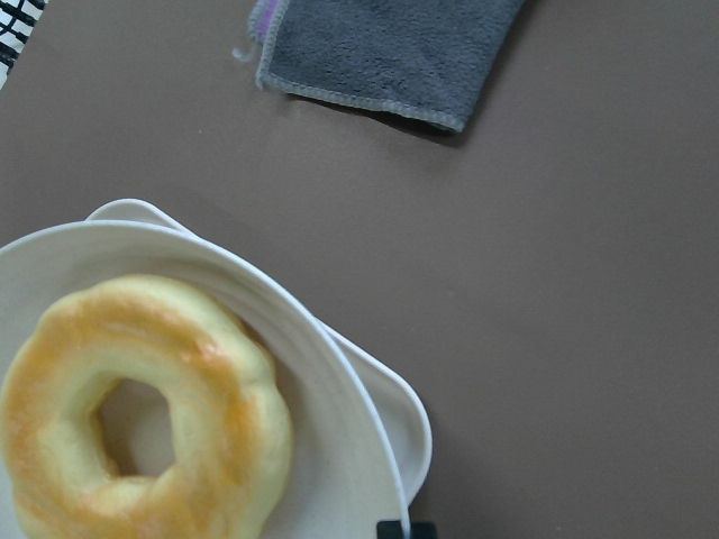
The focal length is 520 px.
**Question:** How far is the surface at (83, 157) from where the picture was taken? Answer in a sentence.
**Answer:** I'd say 31.9 centimetres.

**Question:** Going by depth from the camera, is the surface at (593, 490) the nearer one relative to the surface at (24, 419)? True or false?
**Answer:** False.

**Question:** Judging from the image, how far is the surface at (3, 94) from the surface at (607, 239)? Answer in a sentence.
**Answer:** They're about 38.0 centimetres apart.

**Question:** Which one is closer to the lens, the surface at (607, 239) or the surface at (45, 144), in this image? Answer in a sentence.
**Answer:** The surface at (607, 239) is closest.

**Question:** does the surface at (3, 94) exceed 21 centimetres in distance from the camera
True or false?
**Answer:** True.

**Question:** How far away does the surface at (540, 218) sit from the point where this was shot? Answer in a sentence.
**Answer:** It's roughly 24.0 centimetres from the lens.

